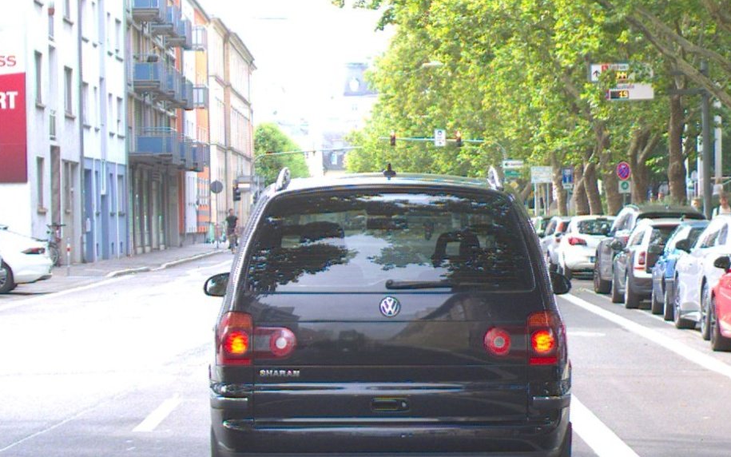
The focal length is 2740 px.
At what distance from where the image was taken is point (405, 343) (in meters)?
12.2

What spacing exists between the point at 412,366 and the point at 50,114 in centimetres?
6186

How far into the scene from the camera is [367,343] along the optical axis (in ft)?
40.1

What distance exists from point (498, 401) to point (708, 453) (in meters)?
5.43

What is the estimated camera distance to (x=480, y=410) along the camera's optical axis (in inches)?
484

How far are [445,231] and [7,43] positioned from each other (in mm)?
62099

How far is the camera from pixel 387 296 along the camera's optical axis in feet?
40.5

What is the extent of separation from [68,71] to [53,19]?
3475 millimetres

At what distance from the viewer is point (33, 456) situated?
1725 centimetres

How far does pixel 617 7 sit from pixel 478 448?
60.0 m

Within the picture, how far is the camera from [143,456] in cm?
1718

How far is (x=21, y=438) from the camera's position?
18705 millimetres

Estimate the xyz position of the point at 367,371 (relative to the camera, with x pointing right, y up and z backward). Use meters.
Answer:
(0.01, -0.64, -12.33)

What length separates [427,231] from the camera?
40.7 ft

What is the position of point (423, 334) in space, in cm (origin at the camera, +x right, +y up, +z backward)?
(26, -47, -1226)

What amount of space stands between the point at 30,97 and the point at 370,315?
61942 mm

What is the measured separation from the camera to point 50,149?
73540 millimetres

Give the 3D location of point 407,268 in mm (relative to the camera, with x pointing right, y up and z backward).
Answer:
(185, -179, -12279)
